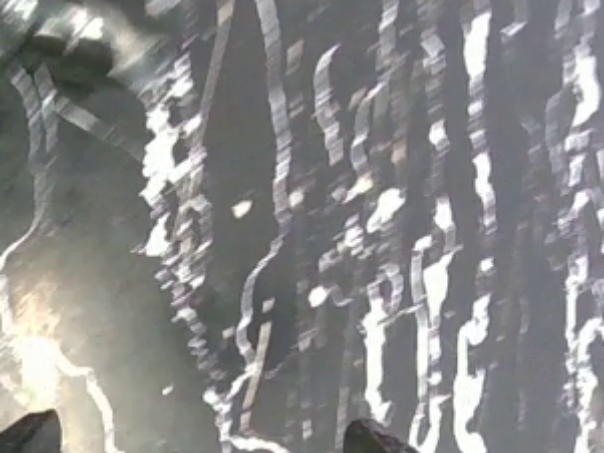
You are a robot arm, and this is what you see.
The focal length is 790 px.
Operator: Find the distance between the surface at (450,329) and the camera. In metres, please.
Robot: Estimated at 0.354 metres.
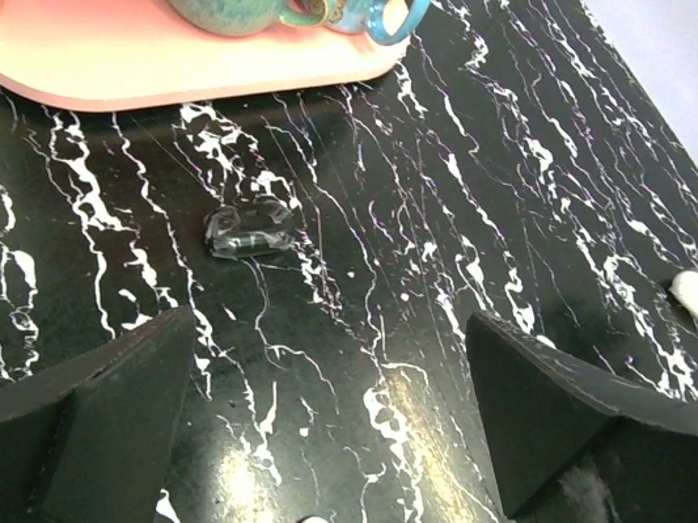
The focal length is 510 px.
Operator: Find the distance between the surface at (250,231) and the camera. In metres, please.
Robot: Estimated at 0.361 metres.
